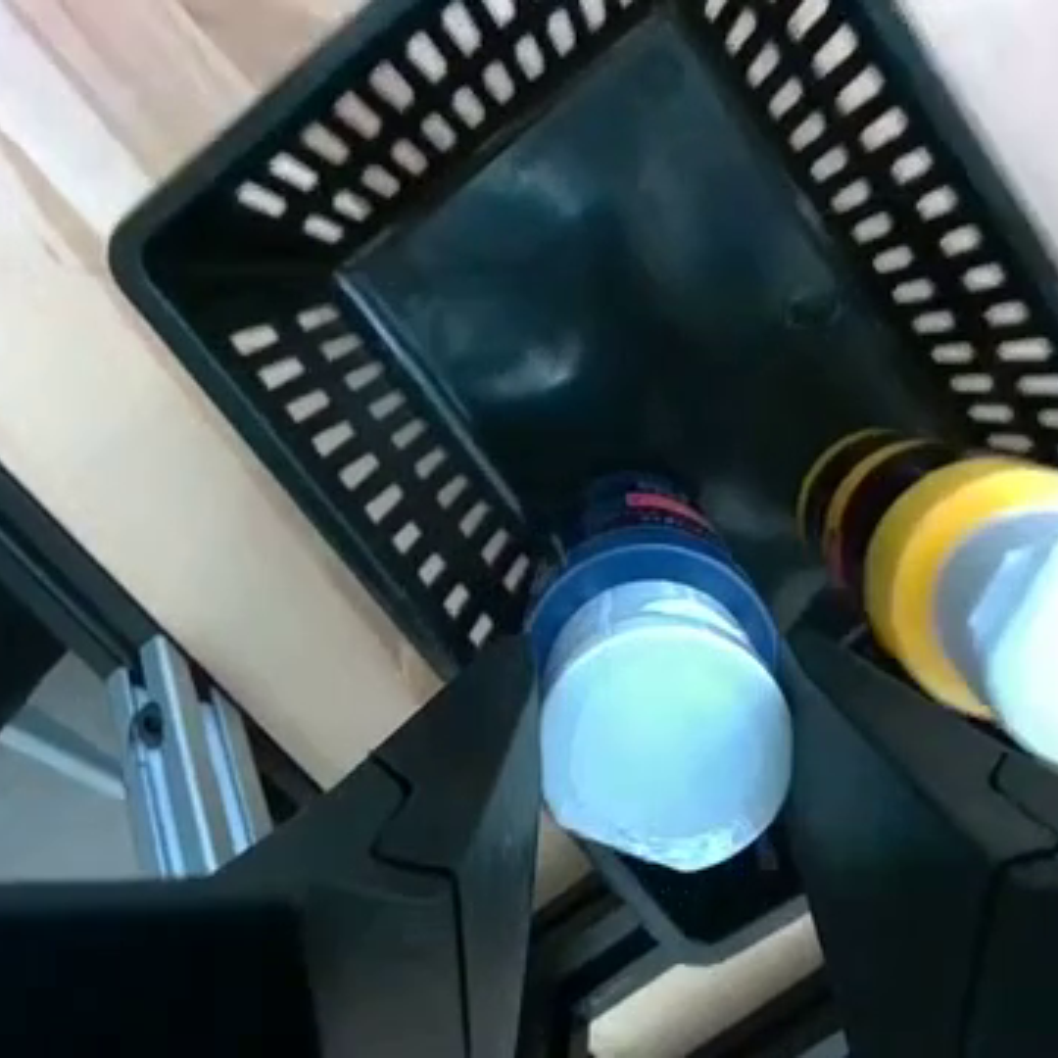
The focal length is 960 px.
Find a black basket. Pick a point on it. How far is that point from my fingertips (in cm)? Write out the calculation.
Where the fingertips would meet: at (680, 687), depth ≈ 10.9 cm
Black basket: at (586, 236), depth ≈ 18.9 cm
Ahead = object depth - fingertip depth = 18.9 - 10.9 = 8.0 cm
Right of the fingertips ≈ -1.1 cm
Down from the fingertips ≈ -7.5 cm
Straight-line distance = √(ahead² + right² + down²) = √(8.0² + (-1.1)² + (-7.5)²) = 11.0 cm
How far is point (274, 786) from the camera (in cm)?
22.3
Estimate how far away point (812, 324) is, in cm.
19.2
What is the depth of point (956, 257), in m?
0.147
